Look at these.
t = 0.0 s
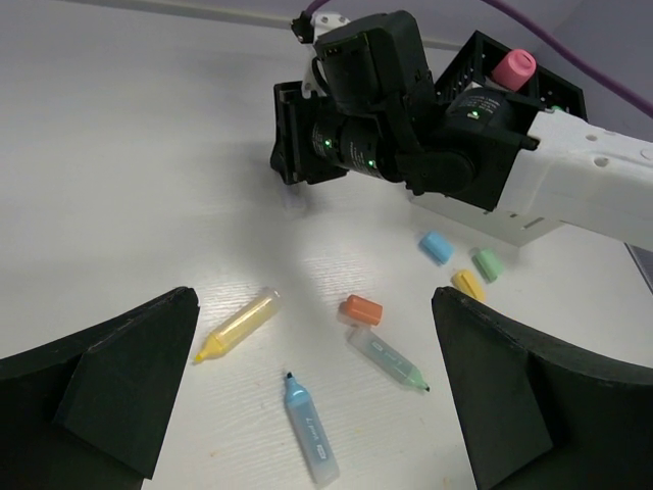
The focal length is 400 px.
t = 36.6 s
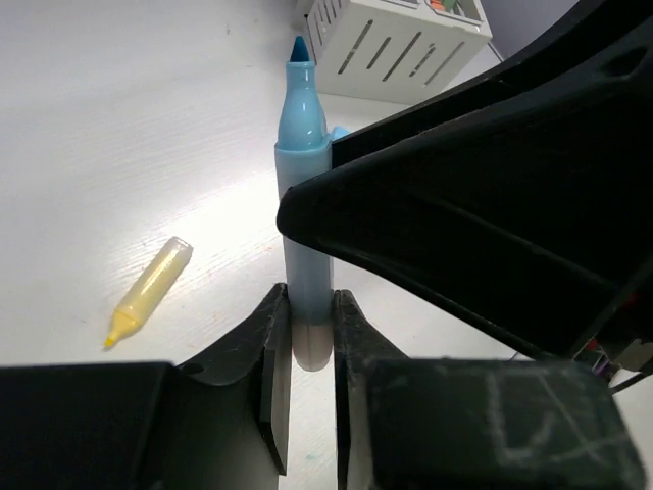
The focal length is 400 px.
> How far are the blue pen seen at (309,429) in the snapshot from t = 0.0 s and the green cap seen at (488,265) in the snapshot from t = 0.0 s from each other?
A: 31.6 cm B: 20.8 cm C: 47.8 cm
A
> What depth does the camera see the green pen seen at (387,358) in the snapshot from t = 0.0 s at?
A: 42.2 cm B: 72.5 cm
A
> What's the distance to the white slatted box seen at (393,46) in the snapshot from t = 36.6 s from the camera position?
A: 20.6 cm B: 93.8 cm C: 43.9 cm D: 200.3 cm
C
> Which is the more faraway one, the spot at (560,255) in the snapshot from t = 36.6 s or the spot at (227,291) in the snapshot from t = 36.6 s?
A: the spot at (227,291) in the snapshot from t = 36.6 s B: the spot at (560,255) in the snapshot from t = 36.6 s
A
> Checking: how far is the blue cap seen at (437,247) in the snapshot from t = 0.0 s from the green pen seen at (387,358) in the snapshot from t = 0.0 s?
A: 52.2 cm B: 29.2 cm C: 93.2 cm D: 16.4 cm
D
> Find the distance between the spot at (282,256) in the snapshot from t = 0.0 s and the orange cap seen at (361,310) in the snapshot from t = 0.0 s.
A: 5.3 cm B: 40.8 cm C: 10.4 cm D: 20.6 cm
C
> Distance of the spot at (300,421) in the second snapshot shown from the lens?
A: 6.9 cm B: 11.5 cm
B
